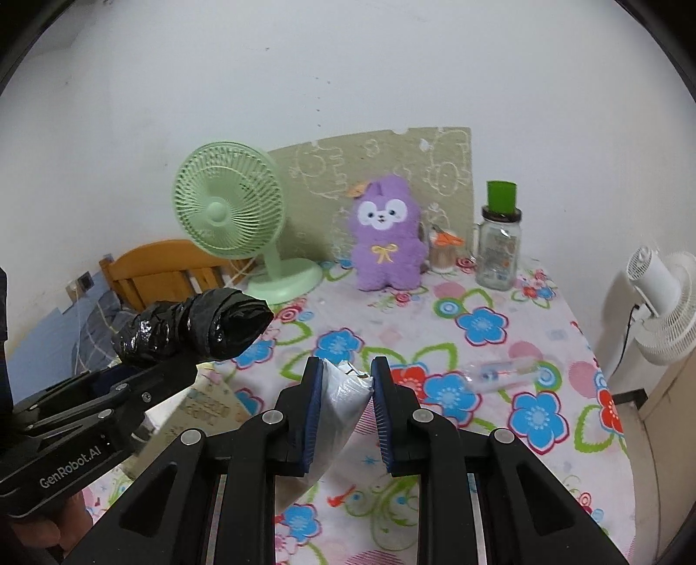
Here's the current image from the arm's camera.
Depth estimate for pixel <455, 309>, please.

40.6 centimetres.

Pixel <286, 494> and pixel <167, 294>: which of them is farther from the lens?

Pixel <167, 294>.

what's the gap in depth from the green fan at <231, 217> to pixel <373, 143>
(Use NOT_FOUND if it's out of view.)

9.2 centimetres.

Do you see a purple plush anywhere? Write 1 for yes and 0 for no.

1

